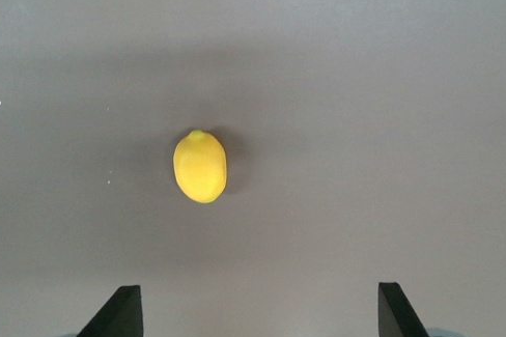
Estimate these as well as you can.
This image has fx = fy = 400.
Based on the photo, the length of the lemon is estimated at 9 cm.
